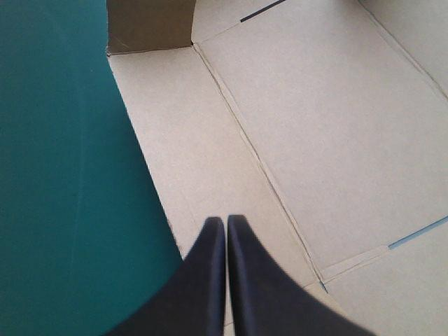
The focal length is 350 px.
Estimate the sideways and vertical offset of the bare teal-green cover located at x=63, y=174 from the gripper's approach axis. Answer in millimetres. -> To line the gripper up with the bare teal-green cover located at x=63, y=174 in its own frame, it should move 167 mm left and 84 mm down.
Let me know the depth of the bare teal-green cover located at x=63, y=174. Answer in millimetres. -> I'd estimate 371 mm.
